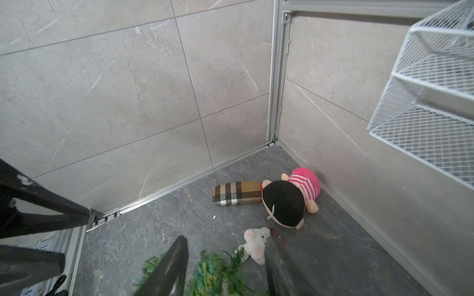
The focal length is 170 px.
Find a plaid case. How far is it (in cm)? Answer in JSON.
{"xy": [234, 193], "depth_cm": 48.4}
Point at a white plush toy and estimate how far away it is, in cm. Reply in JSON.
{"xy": [255, 235], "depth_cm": 40.5}
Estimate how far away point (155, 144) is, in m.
0.524
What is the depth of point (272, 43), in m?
0.491
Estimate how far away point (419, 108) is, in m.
0.253
